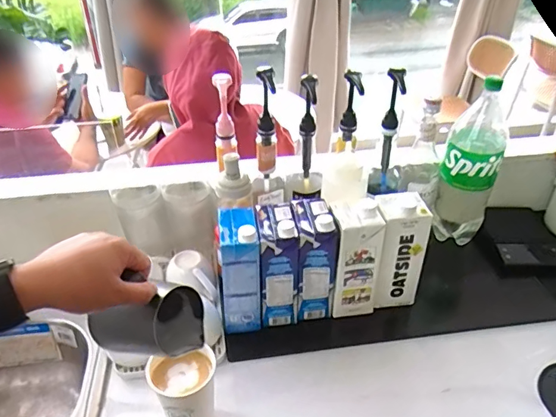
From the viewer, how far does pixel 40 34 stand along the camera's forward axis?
189.9 centimetres

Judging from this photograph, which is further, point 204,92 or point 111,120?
point 111,120

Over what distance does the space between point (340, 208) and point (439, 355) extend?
0.927ft

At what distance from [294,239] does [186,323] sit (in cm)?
22.0

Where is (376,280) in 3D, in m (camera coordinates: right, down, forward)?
(0.166, 0.122, 0.804)

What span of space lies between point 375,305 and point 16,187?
706 mm

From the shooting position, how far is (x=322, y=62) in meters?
2.37

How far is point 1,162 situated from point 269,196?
804 mm

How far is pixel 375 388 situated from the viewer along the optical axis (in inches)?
29.05

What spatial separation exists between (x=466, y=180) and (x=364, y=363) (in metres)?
0.38

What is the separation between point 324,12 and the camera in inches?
89.99

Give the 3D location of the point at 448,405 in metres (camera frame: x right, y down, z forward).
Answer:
(0.254, 0.293, 0.710)

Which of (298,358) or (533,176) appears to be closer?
(298,358)

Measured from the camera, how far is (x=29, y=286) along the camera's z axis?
1.346 feet

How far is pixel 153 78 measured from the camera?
6.192 ft

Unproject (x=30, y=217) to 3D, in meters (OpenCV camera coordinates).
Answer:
(-0.461, 0.017, 0.890)

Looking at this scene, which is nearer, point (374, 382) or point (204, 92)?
point (374, 382)

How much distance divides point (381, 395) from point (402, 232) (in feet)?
0.83

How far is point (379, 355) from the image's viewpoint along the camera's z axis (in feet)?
2.56

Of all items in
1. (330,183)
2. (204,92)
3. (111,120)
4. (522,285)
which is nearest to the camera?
(330,183)

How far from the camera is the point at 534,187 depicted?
3.336ft

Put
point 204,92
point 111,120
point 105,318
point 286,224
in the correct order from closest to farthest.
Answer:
point 105,318 → point 286,224 → point 204,92 → point 111,120

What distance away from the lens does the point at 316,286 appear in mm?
784
